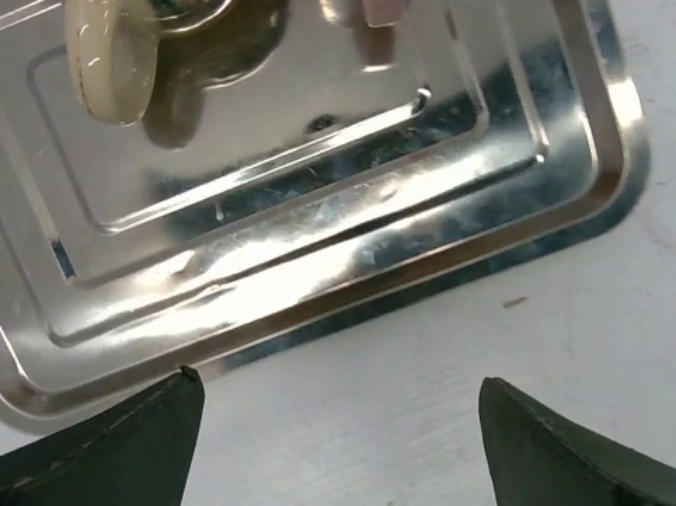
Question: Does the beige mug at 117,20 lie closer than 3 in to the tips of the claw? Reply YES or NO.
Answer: NO.

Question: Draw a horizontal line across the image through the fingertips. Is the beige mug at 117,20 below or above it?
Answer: Above.

